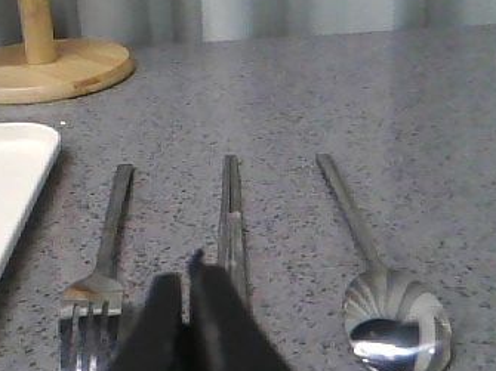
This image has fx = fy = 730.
From the camera's view, the space between the spoon seen at (397, 325) and the fork seen at (91, 300) lies on which side of the fork seen at (91, 300), right or left?
right

Should a person facing the camera turn left to look at the fork seen at (91, 300)?
no

